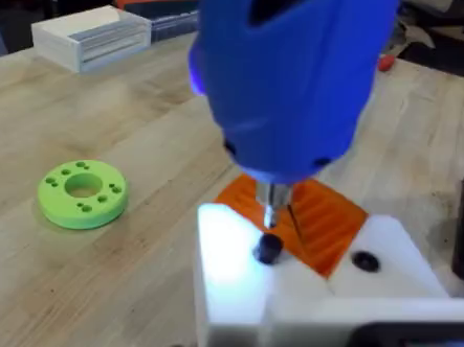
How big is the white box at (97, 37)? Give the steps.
Actual size ≈ 21.2 cm
Endpoints: (36, 53), (150, 24)
Apparent size = √((150 - 36)² + (53 - 24)²) = 118 px
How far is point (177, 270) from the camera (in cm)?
34.0
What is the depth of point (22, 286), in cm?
31.2
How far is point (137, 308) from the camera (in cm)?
30.7
